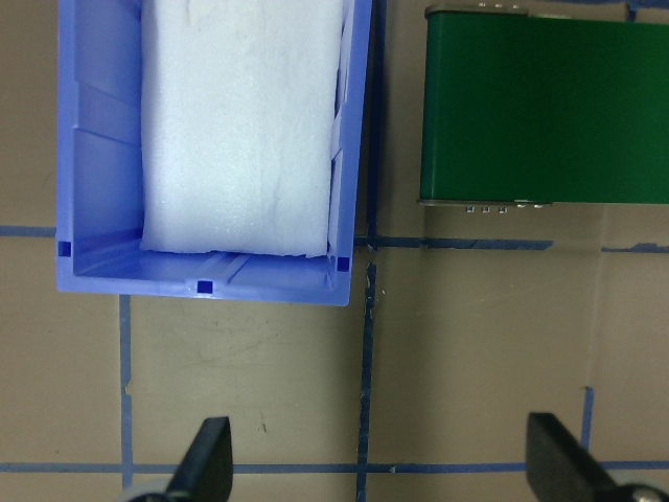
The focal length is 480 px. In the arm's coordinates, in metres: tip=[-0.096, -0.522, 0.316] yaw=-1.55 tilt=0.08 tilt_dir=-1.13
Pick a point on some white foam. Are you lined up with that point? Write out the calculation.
White foam: pixel (240, 84)
Spot straight below the gripper: (330, 284)
Gap right in the image ≈ -0.075 m
Gap up in the image ≈ 0.185 m
Image right, in the arm's axes = (cos(yaw), sin(yaw)) = (cos(-1.55), sin(-1.55)) = (0.021, -1.000)
Image up, in the arm's axes = (-sin(yaw), cos(yaw)) = (1.000, 0.021)
Move = gap right * image right + gap up * image up = -0.075 * (0.021, -1.000) + 0.185 * (1.000, 0.021) = (0.183, 0.079) m
New position = tip + move = (-0.096, -0.522) + (0.183, 0.079) = (0.087, -0.443) m
Distance to move = sqrt(0.183^2 + 0.079^2) = 0.199 m
Lined up (within 0.02 m)? 0.199 >= 0.02, so no
